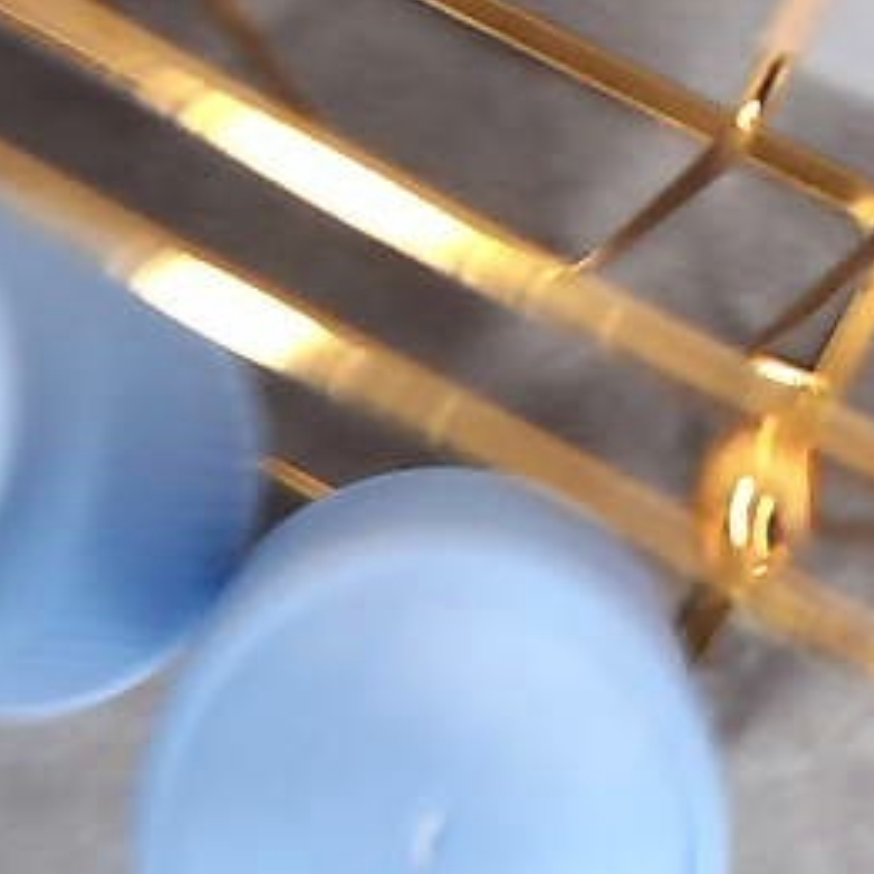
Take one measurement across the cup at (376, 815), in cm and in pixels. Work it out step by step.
True span ~ 5.4 cm
Edges: (142, 815), (724, 815)
Apparent span = 724 - 142 = 582 px
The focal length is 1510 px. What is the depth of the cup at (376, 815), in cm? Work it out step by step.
Distance = focal length * true span / apparent span = 1510 * 5.4 / 582 = 14.0 cm
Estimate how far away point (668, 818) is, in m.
0.14
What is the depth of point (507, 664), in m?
0.14
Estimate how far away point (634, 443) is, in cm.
27.4
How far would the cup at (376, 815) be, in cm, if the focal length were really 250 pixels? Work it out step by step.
Distance = focal length * true span / apparent span = 250 * 5.4 / 582 = 2.3 cm
